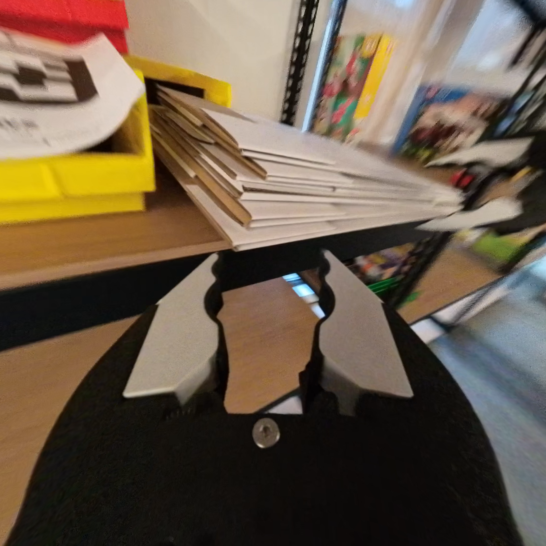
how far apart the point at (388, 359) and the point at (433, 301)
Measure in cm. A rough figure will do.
Roughly 122 cm.
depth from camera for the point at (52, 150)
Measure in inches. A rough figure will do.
Roughly 6 in.
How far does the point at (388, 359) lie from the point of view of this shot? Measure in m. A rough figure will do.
Roughly 0.07 m.
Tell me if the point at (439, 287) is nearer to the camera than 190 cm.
Yes.
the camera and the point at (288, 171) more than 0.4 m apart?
No.
